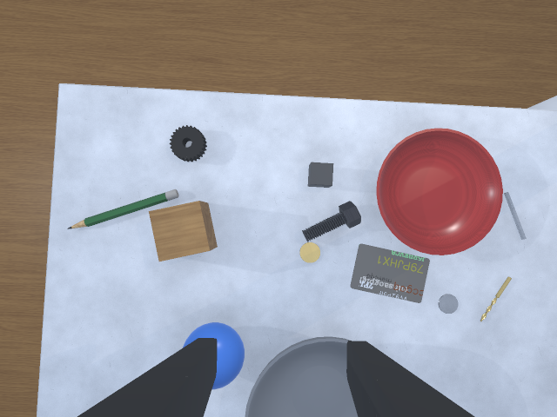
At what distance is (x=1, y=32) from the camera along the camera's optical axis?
131.8 cm

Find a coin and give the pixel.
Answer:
[310,252]

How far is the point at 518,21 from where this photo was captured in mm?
1355

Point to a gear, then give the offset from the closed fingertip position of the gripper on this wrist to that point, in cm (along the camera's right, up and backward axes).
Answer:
(182, 141), offset (-11.0, 13.4, -27.1)

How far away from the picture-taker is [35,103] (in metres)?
1.31

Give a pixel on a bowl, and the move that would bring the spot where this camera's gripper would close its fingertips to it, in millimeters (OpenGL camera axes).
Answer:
[305, 382], offset (29, -144, -278)

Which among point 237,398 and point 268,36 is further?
point 268,36

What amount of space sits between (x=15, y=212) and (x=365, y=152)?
4.473ft

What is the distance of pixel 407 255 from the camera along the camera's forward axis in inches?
16.84

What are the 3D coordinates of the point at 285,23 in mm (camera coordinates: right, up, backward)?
(24, 686, -1338)

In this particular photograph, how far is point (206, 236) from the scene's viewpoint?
0.37 meters

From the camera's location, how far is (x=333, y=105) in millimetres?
432

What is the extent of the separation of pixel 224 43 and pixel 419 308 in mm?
1216

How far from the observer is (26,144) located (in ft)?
4.29

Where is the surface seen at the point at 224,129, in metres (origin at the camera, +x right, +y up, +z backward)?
(-0.063, 0.094, -0.429)

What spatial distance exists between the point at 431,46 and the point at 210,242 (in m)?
1.32

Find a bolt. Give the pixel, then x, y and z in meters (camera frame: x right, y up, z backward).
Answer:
(334, 221), at (0.063, -0.015, -0.410)

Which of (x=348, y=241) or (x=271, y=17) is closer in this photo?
(x=348, y=241)

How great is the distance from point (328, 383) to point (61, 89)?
46.4cm

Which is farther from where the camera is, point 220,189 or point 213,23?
point 213,23

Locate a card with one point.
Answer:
(390, 273)

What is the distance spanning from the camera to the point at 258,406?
1.269ft

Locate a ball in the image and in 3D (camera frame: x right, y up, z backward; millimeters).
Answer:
(225, 350), at (-53, -143, -363)
